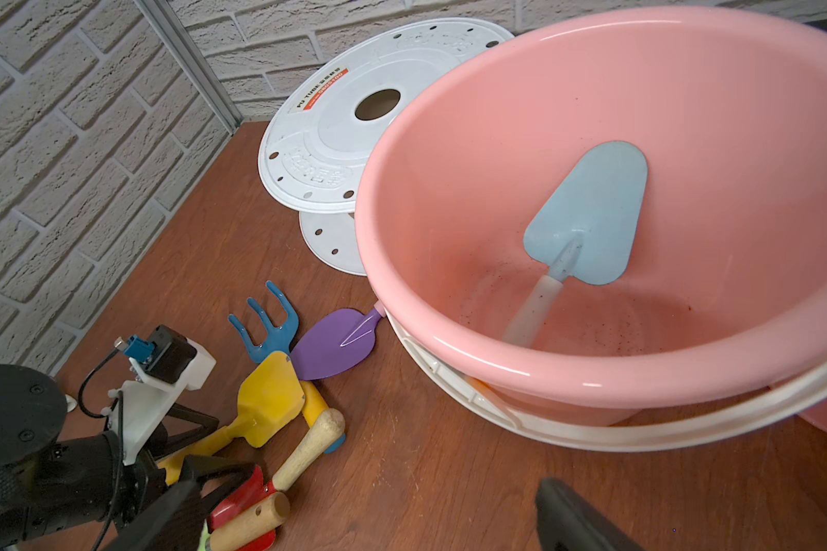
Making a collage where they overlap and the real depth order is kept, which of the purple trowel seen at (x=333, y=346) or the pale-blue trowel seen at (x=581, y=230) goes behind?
the purple trowel
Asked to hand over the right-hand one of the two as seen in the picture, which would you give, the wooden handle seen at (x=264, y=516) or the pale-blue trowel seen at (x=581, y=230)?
the pale-blue trowel
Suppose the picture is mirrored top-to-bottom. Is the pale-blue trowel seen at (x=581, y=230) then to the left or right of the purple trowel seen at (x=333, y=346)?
right
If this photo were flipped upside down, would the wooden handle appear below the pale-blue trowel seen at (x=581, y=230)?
no
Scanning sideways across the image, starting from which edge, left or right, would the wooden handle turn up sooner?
left
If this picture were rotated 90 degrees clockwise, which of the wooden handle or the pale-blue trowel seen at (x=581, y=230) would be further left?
the wooden handle
